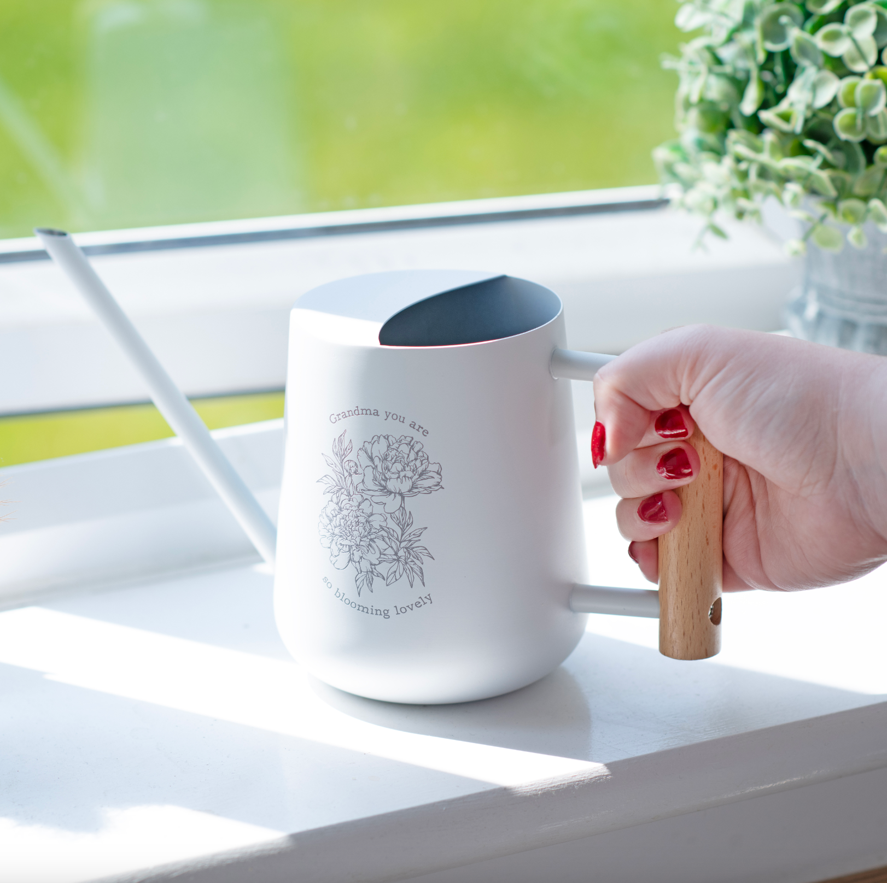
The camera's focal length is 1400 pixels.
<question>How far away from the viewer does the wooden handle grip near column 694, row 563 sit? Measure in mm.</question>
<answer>About 458 mm.</answer>
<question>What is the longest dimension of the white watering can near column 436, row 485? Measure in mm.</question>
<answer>About 257 mm.</answer>
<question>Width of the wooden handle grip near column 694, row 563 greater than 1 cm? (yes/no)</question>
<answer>Yes.</answer>
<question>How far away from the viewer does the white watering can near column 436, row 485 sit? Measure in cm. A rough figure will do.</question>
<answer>About 44 cm.</answer>
